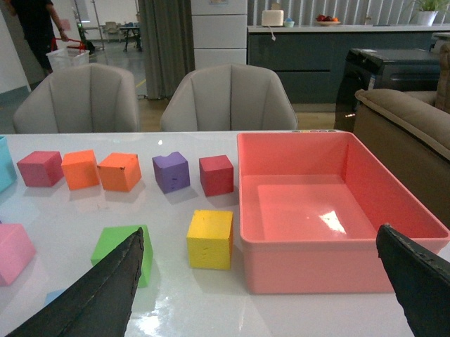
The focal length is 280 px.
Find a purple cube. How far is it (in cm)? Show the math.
Location: (171, 168)
Edge pixels: (167, 155), (176, 189)
Span in the image = √((176 - 167)² + (189 - 155)²) = 35 px
Real span ≈ 7.4 cm
Distance = focal length × real span / span in the image = 280 × 7.4 / 35 = 59.2 cm
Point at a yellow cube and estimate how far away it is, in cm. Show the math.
Location: (209, 233)
Edge pixels: (208, 268), (211, 211)
Span in the image = √((211 - 208)² + (268 - 211)²) = 57 px
Real span ≈ 8.4 cm
Distance = focal length × real span / span in the image = 280 × 8.4 / 57 = 41.3 cm
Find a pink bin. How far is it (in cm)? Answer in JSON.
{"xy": [319, 196], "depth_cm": 57.0}
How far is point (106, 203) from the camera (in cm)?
56.3
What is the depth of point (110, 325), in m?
0.08
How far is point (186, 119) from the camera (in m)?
1.03
